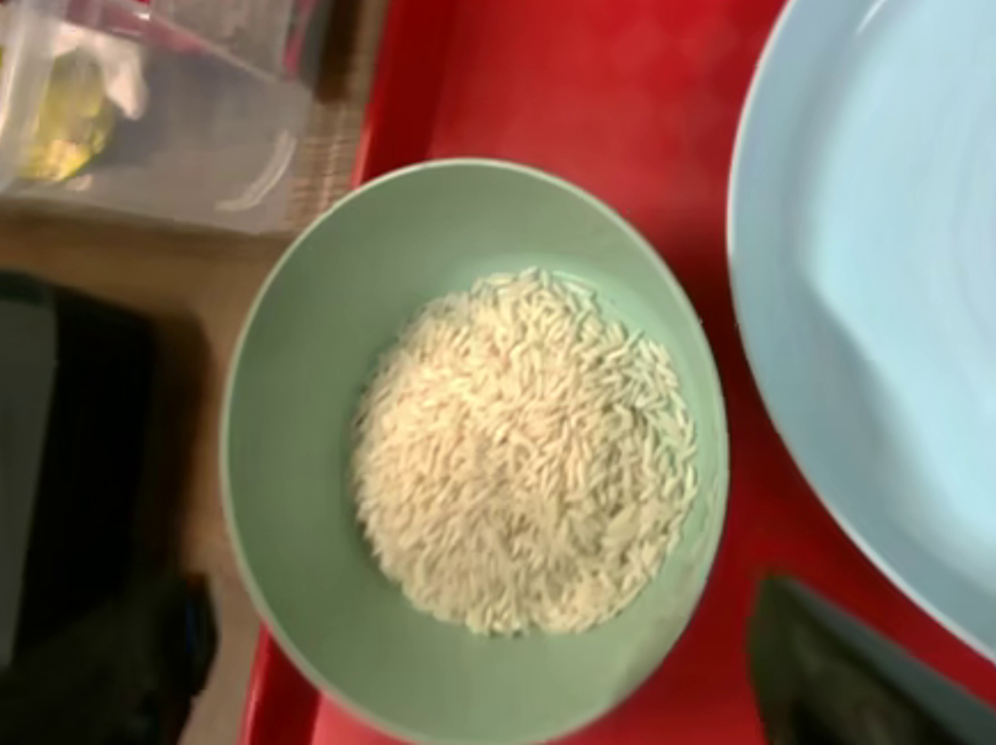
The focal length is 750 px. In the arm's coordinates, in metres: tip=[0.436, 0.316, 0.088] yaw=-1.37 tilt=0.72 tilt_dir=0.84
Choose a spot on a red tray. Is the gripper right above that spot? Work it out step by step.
Red tray: at (579, 30)
Spot straight below the gripper: (639, 528)
Offset right in the picture ≈ -0.016 m
Offset up in the picture ≈ 0.127 m
Picture right, in the arm's axes = (cos(yaw), sin(yaw)) = (cos(-1.37), sin(-1.37)) = (0.199, -0.980)
Picture up, in the arm's axes = (-sin(yaw), cos(yaw)) = (0.980, 0.199)
Move = offset right × picture right + offset up × picture up = -0.016 × (0.199, -0.980) + 0.127 × (0.980, 0.199) = (0.121, 0.041) m
New position = tip + move = (0.436, 0.316) + (0.121, 0.041) = (0.557, 0.357) m
Distance to move = √(0.121² + 0.041²) = 0.128 m
Lined up (within 0.02 m)? 0.128 ≥ 0.02, so no
